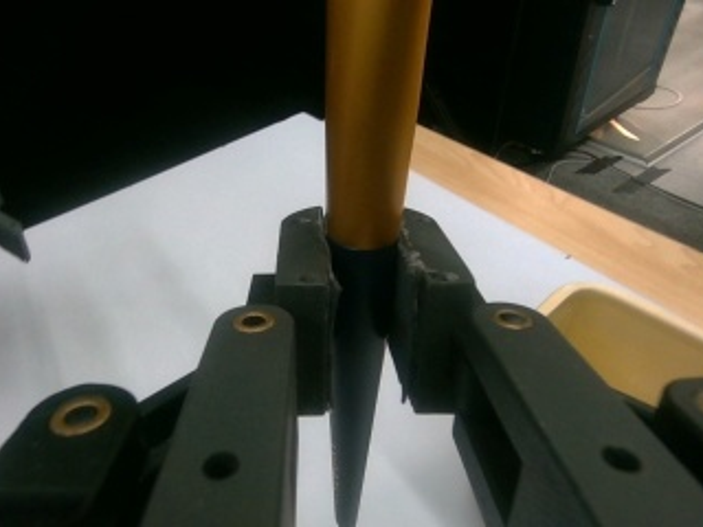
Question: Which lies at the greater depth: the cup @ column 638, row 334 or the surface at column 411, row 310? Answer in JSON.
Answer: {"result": "cup @ column 638, row 334"}

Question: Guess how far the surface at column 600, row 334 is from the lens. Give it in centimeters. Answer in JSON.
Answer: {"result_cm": 24.2}

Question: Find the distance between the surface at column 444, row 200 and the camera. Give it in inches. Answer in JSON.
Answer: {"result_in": 18.7}

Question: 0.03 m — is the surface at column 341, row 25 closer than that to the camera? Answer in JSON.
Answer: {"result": false}

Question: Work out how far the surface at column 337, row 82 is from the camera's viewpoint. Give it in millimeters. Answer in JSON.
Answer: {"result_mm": 79}

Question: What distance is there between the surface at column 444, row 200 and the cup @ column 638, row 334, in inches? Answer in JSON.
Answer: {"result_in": 10.6}

